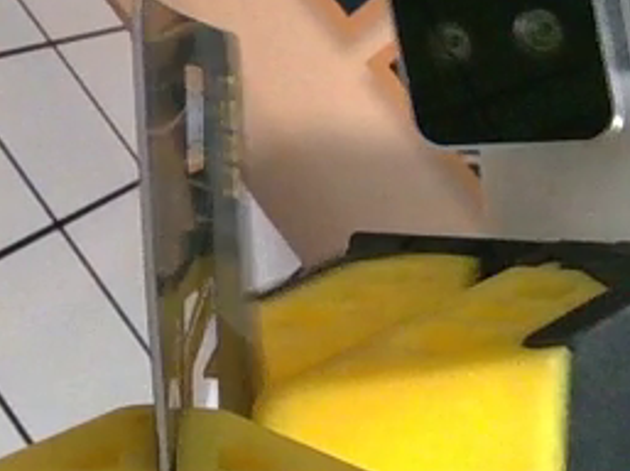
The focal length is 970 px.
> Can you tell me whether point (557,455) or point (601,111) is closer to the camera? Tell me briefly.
Depth-wise, of point (557,455) and point (601,111), the nearer is point (557,455).
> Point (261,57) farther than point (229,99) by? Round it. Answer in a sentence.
Point (261,57) sits deeper in the scene than point (229,99), by 56 centimeters.
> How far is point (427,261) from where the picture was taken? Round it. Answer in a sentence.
From where the picture was taken, point (427,261) is about 18 centimeters away.
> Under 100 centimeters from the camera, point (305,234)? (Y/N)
Y.
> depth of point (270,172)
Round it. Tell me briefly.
The camera depth at point (270,172) is 71 centimeters.
